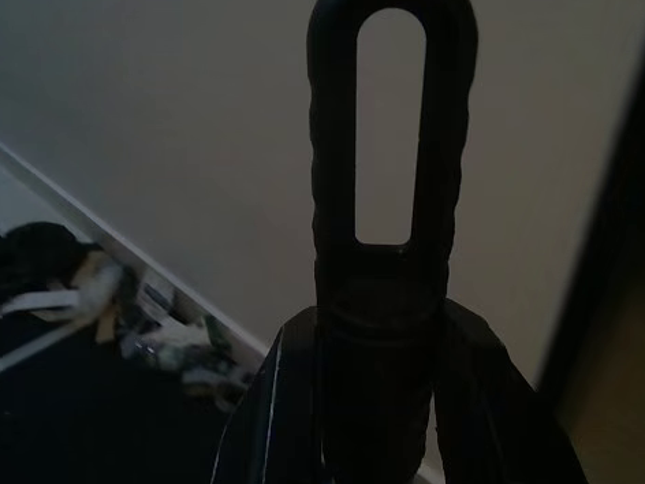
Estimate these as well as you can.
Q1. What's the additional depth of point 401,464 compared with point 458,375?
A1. 2.3 centimeters

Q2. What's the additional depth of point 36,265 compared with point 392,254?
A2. 78.4 centimeters

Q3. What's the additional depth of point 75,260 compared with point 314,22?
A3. 84.6 centimeters

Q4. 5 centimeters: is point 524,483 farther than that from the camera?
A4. Yes

